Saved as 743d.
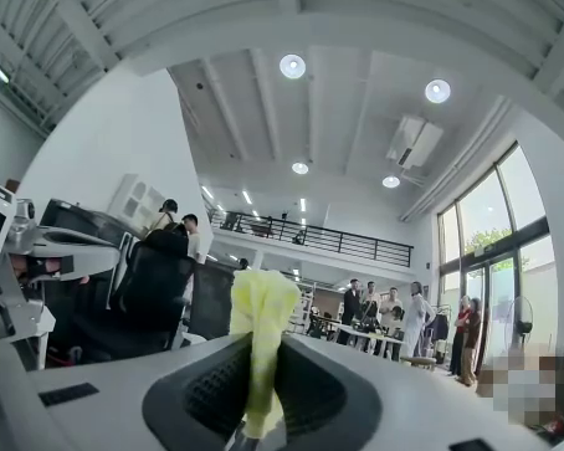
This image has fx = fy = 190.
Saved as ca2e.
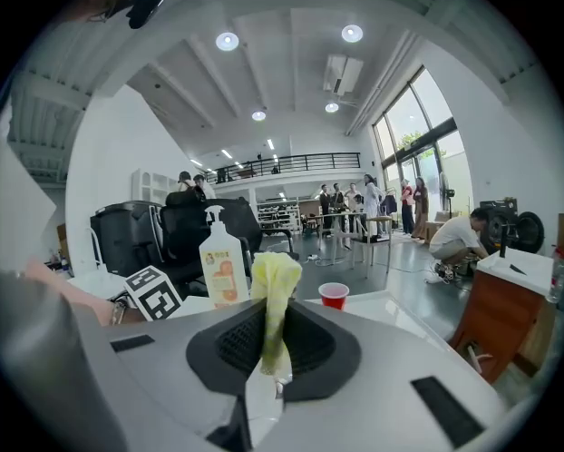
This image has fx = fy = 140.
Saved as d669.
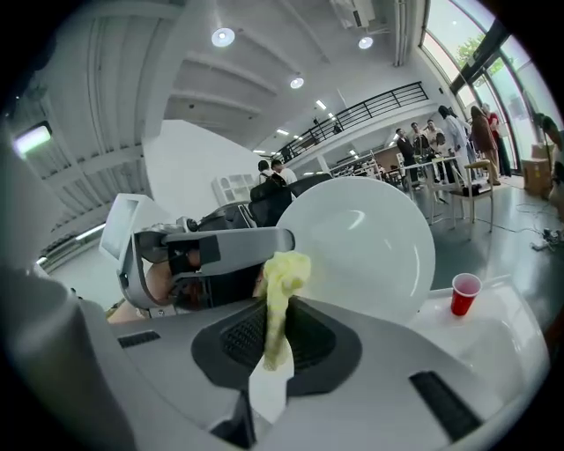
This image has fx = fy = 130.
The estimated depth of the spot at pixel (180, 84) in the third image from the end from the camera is four hundred fifty-two centimetres.
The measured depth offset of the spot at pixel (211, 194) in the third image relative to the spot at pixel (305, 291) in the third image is two hundred thirty-three centimetres.
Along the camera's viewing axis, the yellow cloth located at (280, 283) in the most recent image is nine centimetres out.
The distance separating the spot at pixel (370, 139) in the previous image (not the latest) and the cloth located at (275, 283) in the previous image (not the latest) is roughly six hundred forty-seven centimetres.
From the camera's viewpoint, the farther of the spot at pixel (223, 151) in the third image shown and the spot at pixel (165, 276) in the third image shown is the spot at pixel (223, 151) in the third image shown.
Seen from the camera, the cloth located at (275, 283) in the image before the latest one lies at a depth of nine centimetres.
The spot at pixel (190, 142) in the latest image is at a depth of two hundred twenty-one centimetres.
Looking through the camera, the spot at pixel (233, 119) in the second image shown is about four hundred ninety-two centimetres away.
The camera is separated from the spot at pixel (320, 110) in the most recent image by four hundred twenty-six centimetres.
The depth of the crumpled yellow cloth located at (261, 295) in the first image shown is nine centimetres.
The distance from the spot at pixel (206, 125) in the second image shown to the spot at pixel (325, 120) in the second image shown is five hundred twenty-seven centimetres.
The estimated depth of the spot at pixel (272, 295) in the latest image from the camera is nine centimetres.
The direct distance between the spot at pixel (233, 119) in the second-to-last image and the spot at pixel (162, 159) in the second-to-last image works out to four hundred twenty-three centimetres.
